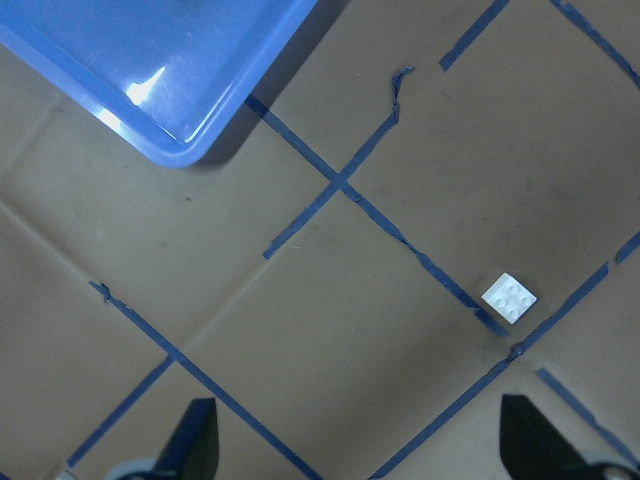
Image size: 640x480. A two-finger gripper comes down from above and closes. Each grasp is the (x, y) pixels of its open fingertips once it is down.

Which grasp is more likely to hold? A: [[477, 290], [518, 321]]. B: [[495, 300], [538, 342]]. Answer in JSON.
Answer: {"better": "A", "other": "finger_hits_object"}

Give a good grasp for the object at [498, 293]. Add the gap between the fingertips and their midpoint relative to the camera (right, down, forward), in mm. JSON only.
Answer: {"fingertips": [[486, 277], [527, 315]], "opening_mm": 53, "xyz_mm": [171, 52, 432]}

